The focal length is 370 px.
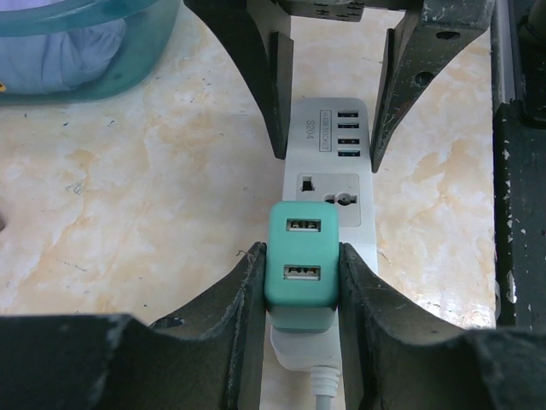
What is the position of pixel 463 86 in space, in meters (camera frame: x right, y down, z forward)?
(0.148, -0.092, 0.273)

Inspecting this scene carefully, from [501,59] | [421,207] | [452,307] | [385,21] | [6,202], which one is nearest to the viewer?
[452,307]

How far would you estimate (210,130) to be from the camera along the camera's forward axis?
0.270 m

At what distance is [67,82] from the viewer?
0.282 m

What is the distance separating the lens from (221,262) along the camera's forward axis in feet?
0.712

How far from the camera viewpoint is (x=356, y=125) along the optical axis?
0.217m

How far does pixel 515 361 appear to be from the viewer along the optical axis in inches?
1.18

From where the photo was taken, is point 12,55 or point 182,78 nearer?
point 12,55

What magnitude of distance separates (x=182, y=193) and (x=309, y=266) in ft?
0.460

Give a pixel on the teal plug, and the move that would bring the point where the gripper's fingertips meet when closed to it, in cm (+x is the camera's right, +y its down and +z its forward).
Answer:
[301, 265], offset (-0.2, 0.1, -2.3)

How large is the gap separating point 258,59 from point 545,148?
0.210 m

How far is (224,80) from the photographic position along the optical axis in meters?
0.295

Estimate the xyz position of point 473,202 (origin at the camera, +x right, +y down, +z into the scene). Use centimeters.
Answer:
(12.7, -0.1, 22.2)

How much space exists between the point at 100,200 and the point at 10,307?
0.249ft

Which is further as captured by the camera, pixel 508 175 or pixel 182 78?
pixel 182 78

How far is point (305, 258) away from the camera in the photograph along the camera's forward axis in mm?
126

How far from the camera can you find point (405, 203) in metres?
0.226

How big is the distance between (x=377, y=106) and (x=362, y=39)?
0.153 m
